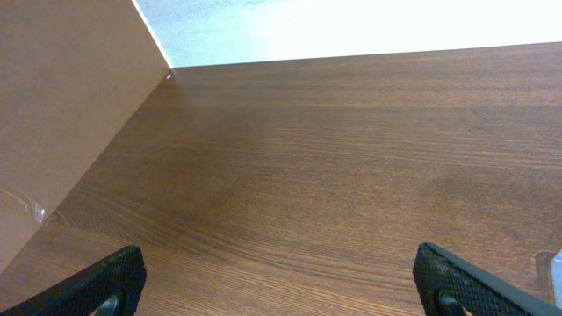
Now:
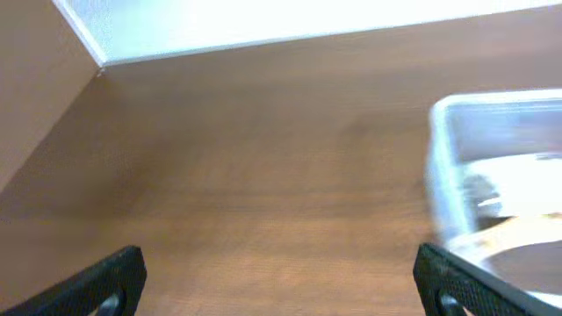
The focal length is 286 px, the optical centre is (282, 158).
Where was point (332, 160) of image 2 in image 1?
[409, 221]
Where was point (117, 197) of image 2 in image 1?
[168, 219]
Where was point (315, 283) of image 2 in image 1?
out of view
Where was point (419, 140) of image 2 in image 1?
[533, 215]
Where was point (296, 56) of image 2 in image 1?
[375, 77]
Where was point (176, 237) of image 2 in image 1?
[221, 281]
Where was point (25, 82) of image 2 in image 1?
[104, 84]
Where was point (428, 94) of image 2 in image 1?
[552, 149]
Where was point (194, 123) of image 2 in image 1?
[254, 145]
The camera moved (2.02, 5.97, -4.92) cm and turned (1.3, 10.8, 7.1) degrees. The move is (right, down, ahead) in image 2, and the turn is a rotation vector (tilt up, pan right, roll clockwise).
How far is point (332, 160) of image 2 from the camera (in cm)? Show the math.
In image 1: (409, 221)
Lens distortion: small
With the camera's turn undone = (409, 221) rotated by (-1.3, -10.8, -7.1) degrees = (356, 212)
Disparity in y = 212 - 160 = 52 px
Pixels from centre = 212 - 158 = 54 px
Depth = (focal length · move down - pixels from centre · move ahead) / disparity = (286 · 5.97 - 54 · (-4.92)) / 52 = (1707.42 - (-265.68)) / 52 = 1973.1 / 52 = 37.9 cm
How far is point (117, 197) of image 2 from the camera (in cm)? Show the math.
In image 1: (168, 219)
Lens distortion: small
With the camera's turn undone = (168, 219) rotated by (-1.3, -10.8, -7.1) degrees = (109, 251)
Disparity in y = 251 - 197 = 54 px
Pixels from centre = 251 - 158 = 93 px
Depth = (focal length · move down - pixels from centre · move ahead) / disparity = (286 · 5.97 - 93 · (-4.92)) / 54 = (1707.42 - (-457.56)) / 54 = 2164.98 / 54 = 40.1 cm
